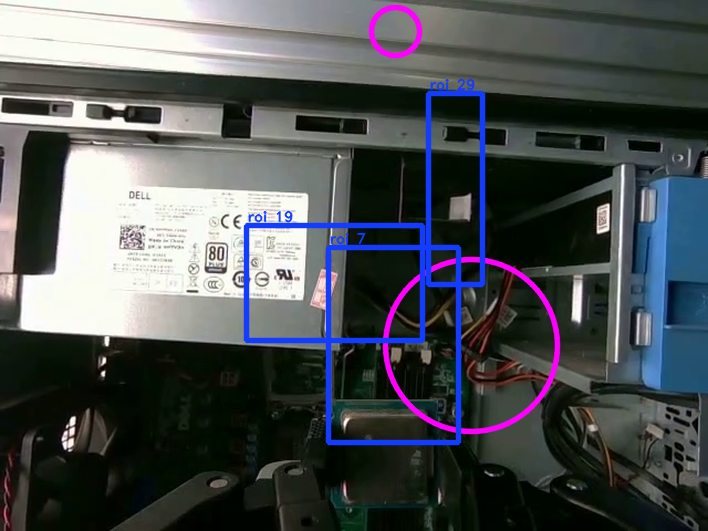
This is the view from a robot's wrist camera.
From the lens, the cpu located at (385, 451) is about 150 mm away.
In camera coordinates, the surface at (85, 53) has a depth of 158 mm.
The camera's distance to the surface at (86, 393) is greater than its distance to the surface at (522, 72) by 58 mm.
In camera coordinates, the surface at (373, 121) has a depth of 165 mm.
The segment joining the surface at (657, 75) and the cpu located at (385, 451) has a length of 171 mm.
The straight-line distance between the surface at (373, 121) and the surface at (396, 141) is 12 mm.
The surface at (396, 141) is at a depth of 166 mm.
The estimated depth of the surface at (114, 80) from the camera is 159 mm.
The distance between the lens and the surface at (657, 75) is 163 mm.
